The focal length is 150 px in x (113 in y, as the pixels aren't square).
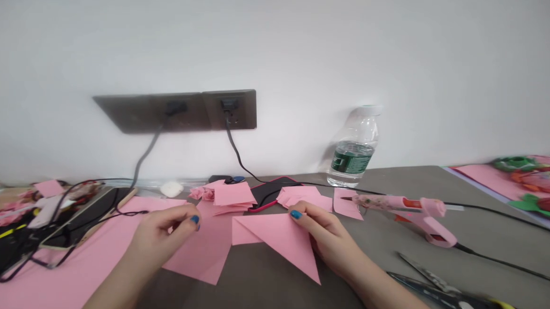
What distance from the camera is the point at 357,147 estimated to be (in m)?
0.31

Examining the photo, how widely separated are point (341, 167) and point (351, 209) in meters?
0.10

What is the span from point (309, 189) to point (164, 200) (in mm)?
324

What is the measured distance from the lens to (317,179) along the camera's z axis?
39.5 cm

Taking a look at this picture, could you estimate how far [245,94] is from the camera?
23.6cm

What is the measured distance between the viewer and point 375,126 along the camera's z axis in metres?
0.28

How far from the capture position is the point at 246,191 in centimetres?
30.4

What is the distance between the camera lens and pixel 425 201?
22.7 centimetres

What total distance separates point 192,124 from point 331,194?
1.098 ft

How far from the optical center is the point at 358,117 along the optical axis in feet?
0.94

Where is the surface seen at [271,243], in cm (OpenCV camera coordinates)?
(-0.4, 14.8, 17.7)

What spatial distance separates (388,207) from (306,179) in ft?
0.55

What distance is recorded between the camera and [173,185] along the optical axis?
0.986 ft

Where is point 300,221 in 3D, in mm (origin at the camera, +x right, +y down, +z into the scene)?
(32, 116, 194)

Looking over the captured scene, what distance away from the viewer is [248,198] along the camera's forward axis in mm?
279

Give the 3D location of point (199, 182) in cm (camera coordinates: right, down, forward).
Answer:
(-19.7, 9.9, 35.0)
